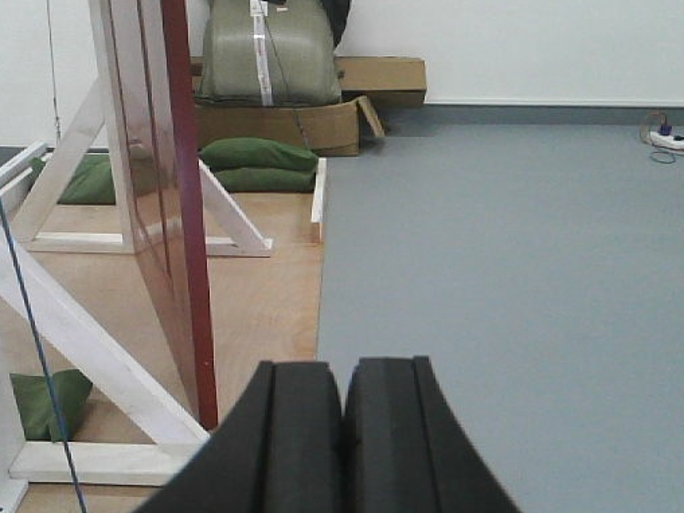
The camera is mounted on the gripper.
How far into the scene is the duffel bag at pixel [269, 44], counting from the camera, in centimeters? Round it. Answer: 288 centimeters
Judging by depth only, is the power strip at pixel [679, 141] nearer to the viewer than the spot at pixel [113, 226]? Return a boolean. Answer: false
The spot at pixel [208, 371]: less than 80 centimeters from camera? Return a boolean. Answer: false
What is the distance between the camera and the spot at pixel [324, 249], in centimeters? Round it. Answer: 222 centimeters
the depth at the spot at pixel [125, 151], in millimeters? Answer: 1885 millimeters
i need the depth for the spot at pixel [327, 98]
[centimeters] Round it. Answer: 295 centimeters
